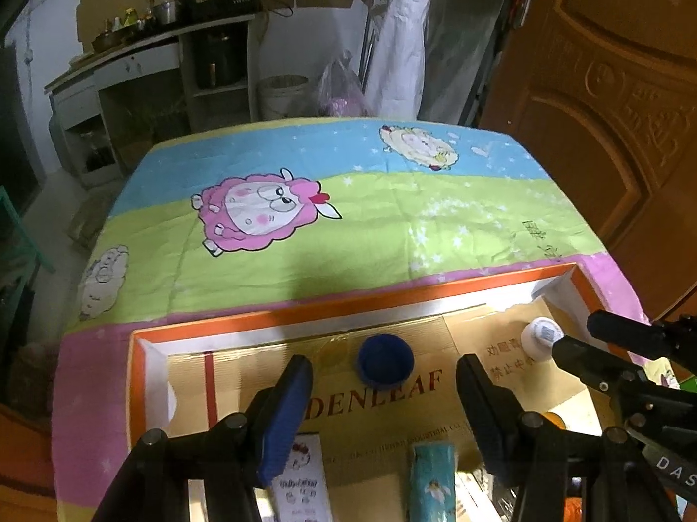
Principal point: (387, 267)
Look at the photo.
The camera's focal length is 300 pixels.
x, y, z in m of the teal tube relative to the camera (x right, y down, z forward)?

(0.022, 0.104, 0.111)

